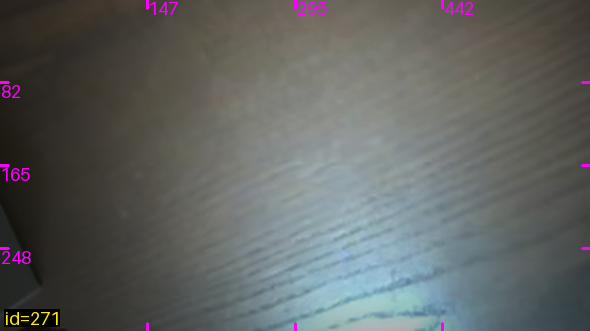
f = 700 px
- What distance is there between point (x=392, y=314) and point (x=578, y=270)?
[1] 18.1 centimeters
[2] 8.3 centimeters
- 2
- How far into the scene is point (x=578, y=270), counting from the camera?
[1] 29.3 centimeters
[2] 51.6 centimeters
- 1
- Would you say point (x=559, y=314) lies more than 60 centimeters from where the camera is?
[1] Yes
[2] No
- 2
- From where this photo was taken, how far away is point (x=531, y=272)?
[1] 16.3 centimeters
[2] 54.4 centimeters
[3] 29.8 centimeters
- 3
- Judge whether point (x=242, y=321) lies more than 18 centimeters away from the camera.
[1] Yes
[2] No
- 1
